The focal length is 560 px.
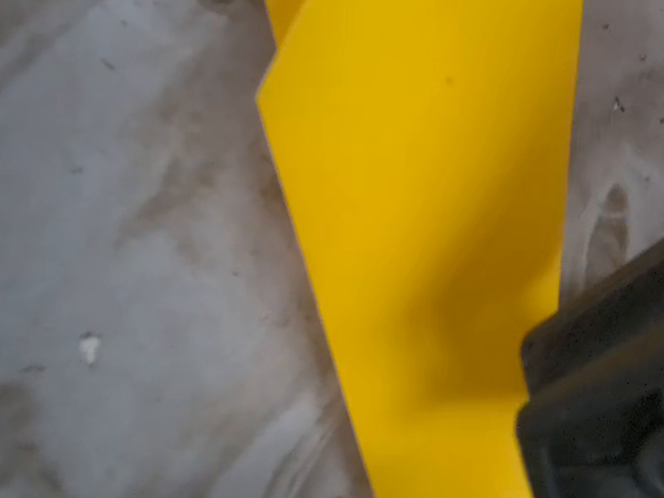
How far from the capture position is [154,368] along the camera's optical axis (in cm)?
9.7

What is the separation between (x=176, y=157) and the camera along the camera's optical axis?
0.10 metres

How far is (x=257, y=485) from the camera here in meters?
0.09

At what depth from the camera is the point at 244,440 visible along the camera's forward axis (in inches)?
3.73

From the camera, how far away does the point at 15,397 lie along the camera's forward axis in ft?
0.31

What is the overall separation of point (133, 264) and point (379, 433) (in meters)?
0.04

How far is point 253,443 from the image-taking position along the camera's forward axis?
0.311 ft

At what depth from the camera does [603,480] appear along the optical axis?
55mm

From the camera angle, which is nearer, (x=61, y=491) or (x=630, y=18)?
(x=61, y=491)

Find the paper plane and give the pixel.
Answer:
(431, 159)

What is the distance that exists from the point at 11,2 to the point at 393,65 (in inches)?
2.31

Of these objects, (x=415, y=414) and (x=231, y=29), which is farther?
(x=231, y=29)

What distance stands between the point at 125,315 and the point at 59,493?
2.5cm

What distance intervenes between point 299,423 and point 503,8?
70 mm

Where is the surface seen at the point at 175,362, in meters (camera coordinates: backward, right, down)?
(-0.097, -0.022, 0.017)

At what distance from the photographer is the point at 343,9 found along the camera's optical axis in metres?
0.09

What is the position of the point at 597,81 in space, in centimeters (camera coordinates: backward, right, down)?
(-11.6, 5.7, -3.4)
